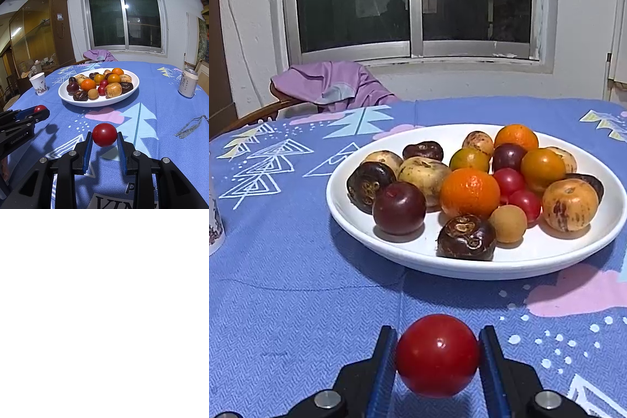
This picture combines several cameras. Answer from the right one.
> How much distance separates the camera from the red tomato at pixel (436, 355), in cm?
About 10.6 cm
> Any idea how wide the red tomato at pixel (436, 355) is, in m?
About 0.030 m
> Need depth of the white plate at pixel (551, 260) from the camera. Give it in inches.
About 7.2 in
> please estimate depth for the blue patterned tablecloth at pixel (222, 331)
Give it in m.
About 0.189 m
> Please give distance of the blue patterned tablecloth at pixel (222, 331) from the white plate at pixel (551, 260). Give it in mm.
About 214 mm
